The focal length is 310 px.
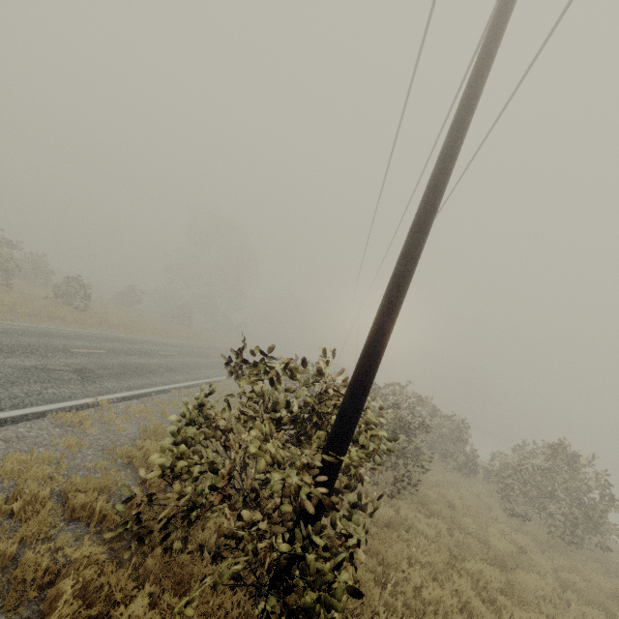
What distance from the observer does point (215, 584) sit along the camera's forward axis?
2.72 m

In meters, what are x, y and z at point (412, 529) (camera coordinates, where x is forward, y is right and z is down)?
(8.51, 2.83, 6.05)

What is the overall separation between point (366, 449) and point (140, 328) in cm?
2501

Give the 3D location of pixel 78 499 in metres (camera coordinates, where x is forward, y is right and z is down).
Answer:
(4.66, -3.47, 2.86)

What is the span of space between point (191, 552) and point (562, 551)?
13306 millimetres

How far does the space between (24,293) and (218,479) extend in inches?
975

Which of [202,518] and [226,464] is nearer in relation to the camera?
[226,464]

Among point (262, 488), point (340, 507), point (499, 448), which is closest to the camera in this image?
point (340, 507)

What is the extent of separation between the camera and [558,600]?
24.2 feet

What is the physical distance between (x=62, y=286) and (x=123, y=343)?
9.35 meters

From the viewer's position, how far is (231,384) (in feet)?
57.8

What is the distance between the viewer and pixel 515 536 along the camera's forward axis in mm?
9883

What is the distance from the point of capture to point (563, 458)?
1169 cm

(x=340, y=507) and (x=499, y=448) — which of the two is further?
(x=499, y=448)

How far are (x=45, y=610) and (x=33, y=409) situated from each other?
4.87 metres

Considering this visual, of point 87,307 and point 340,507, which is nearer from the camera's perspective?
point 340,507

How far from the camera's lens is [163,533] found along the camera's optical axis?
196 inches

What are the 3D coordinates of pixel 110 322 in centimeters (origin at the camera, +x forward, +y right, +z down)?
(2198, -1412, 93)

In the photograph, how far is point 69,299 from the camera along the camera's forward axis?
69.9 feet

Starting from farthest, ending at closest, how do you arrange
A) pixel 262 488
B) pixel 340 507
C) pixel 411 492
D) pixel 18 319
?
1. pixel 18 319
2. pixel 411 492
3. pixel 262 488
4. pixel 340 507
